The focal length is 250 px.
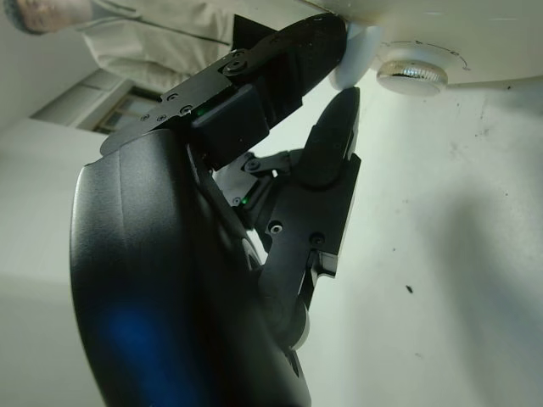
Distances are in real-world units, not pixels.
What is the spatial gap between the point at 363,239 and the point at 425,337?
51 millimetres

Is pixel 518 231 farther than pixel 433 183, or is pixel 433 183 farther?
pixel 433 183

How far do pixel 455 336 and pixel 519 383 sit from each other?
21mm

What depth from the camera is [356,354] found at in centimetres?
13.2

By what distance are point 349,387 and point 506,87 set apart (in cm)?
15.1

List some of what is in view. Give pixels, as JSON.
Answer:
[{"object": "round knob", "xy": [413, 75]}, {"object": "small white lever", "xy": [361, 51]}]

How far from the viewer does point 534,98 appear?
0.072 m

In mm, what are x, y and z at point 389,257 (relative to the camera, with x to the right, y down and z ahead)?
(58, 29, 119)

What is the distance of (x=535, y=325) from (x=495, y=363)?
0.71 inches

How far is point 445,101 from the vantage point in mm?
101

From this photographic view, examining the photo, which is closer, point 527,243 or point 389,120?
point 527,243

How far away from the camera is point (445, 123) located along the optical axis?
0.327ft

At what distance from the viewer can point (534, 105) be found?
2.86 inches

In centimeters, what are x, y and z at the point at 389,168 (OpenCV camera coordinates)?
(6.2, -1.4, 12.4)

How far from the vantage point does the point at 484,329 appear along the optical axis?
0.258ft

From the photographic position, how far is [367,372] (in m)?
0.123

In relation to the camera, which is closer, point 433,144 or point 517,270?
point 517,270

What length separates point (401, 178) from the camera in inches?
4.59
